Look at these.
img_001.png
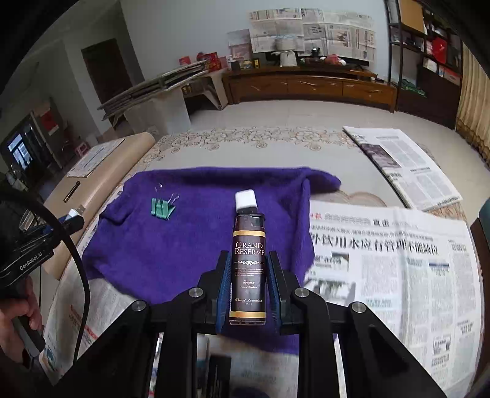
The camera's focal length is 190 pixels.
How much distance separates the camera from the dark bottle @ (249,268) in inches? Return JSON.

{"answer_in": 4.5}

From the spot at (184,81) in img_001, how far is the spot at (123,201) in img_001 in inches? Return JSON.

{"answer_in": 50.5}

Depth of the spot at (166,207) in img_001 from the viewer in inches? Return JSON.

{"answer_in": 10.9}

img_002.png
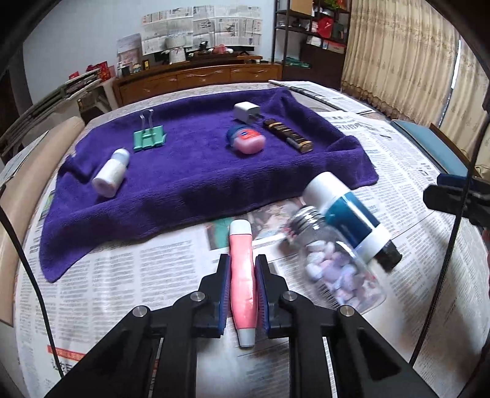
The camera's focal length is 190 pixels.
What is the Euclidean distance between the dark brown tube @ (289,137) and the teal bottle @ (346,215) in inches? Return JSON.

{"answer_in": 5.4}

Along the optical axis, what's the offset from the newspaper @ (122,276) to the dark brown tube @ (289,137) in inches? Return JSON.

{"answer_in": 3.8}

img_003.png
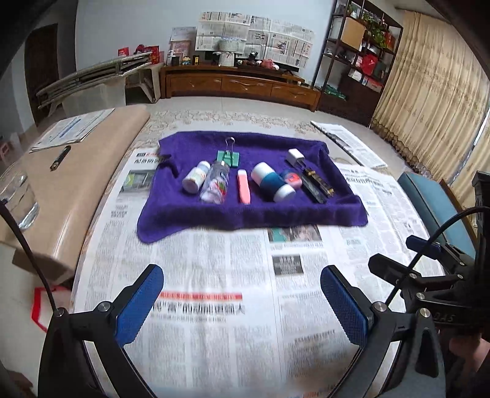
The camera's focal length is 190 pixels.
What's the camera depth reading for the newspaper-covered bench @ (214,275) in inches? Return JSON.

{"answer_in": 8.7}

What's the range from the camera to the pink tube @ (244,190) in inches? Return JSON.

{"answer_in": 11.7}

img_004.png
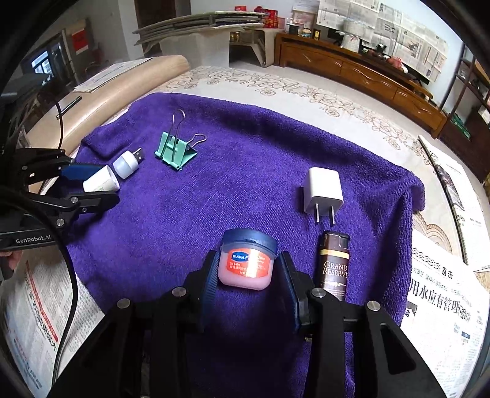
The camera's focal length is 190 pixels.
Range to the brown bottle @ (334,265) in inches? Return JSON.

{"answer_in": 4.5}

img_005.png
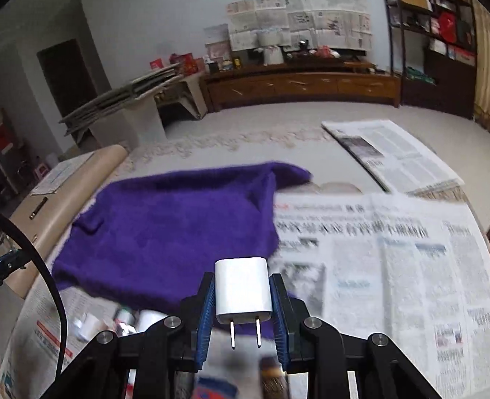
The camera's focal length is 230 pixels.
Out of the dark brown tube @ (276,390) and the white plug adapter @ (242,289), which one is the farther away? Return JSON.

{"answer": "dark brown tube"}

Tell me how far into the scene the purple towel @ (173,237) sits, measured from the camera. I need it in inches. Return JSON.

{"answer_in": 11.5}

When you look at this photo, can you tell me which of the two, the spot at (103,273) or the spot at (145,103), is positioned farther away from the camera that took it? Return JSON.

{"answer": "spot at (145,103)"}

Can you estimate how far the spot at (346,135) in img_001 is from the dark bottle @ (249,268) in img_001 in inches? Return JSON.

{"answer_in": 15.5}

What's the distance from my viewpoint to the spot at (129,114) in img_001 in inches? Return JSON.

{"answer_in": 49.6}

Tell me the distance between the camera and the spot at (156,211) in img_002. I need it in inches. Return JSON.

{"answer_in": 5.0}

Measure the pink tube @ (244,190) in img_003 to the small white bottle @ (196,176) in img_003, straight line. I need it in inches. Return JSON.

{"answer_in": 3.1}

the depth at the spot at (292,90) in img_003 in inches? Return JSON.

{"answer_in": 69.5}

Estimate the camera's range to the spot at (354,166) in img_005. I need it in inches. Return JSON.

{"answer_in": 13.5}

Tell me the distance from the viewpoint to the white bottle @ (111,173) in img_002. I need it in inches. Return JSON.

{"answer_in": 5.9}

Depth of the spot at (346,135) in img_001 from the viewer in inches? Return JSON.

{"answer_in": 14.4}

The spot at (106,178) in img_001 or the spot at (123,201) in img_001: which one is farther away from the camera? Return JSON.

{"answer": "spot at (106,178) in img_001"}

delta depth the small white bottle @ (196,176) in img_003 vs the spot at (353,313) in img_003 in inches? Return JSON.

{"answer_in": 8.4}

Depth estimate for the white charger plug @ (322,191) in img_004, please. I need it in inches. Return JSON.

{"answer_in": 5.0}

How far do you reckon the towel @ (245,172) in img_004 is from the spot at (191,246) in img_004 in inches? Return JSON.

{"answer_in": 3.2}

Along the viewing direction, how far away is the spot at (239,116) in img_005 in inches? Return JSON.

{"answer_in": 72.3}

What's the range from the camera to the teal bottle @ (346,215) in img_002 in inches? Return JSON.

{"answer_in": 4.6}

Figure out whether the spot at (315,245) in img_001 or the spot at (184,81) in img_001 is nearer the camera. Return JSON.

{"answer": "spot at (315,245) in img_001"}

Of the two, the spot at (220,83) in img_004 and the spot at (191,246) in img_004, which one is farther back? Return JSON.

{"answer": "spot at (220,83) in img_004"}

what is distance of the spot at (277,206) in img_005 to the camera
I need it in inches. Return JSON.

{"answer_in": 12.0}

